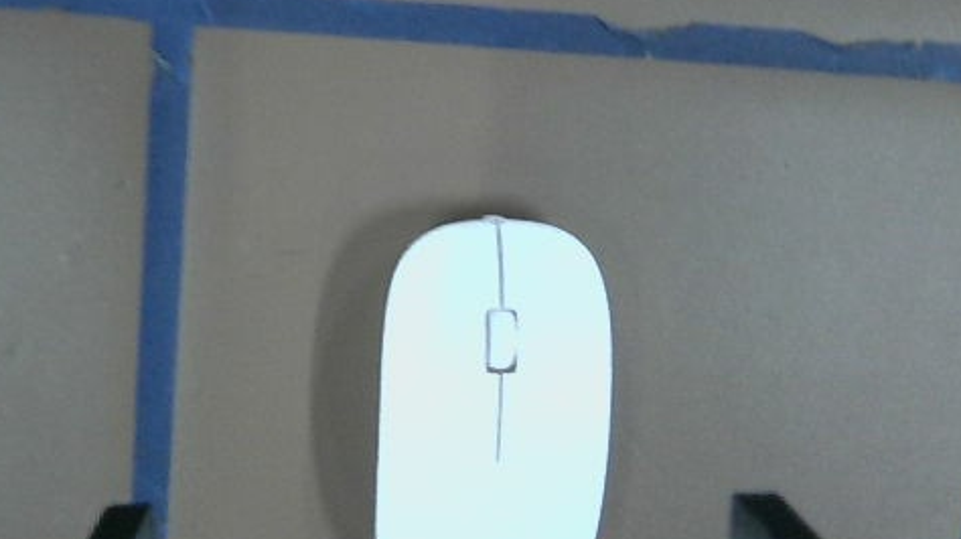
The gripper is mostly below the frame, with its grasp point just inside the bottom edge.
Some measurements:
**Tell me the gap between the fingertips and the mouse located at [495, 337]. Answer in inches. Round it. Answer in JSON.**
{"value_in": 3}

